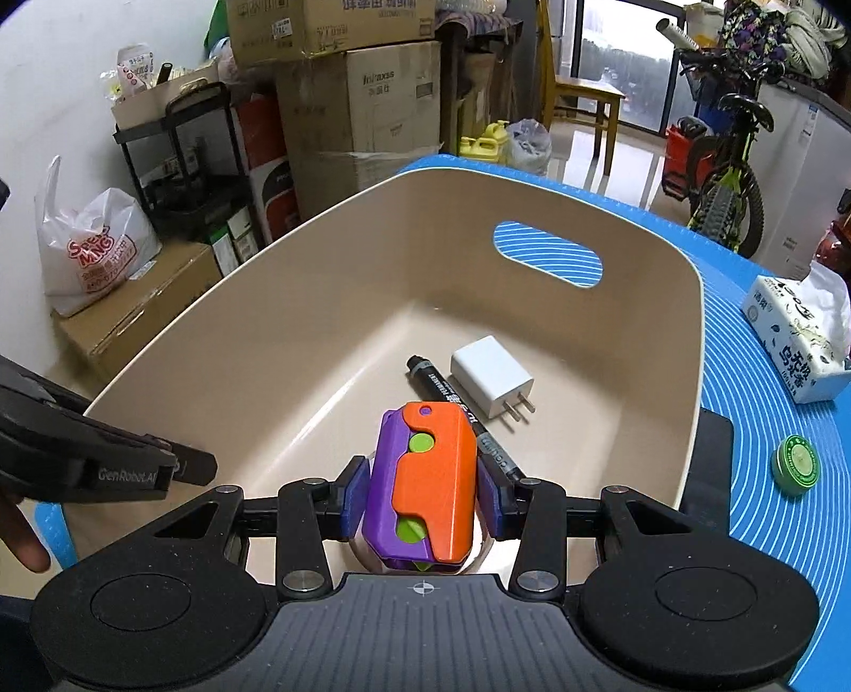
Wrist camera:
Hey, how wide's the white charger plug @ (492, 384)?
Answer:
51 millimeters
Is it the black marker @ (442, 386) or the bicycle @ (729, 176) that's farther from the camera?
Answer:
The bicycle
Work out whether the beige plastic bin @ (224, 320) or the white charger plug @ (492, 384) is the more distant one.
Answer:
The white charger plug
